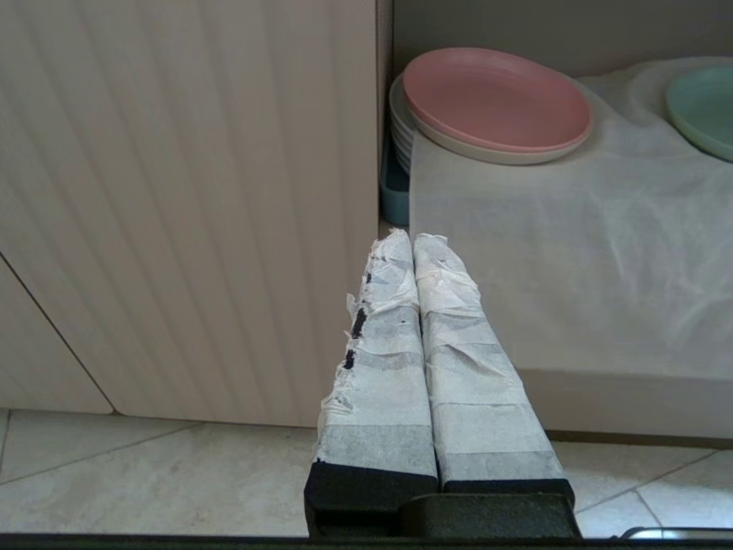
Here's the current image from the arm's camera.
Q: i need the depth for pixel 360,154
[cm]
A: 40.5 cm.
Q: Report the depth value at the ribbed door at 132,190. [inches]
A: 17.6 in.
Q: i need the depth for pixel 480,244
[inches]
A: 19.2 in.
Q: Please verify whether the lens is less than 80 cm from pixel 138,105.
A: Yep.
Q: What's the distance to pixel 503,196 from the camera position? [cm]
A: 46.9 cm.
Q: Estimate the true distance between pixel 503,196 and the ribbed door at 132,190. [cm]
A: 33.9 cm.
